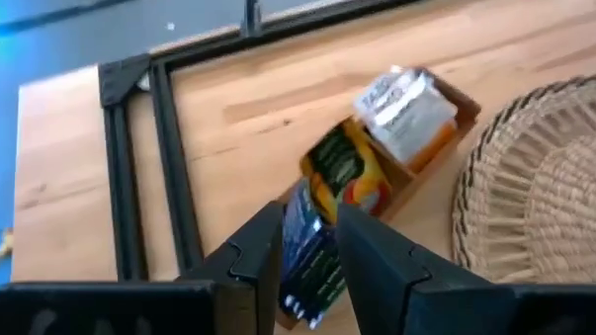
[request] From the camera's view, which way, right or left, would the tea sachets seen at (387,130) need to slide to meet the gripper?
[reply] left
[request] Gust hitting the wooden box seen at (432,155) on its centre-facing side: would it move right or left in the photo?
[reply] right
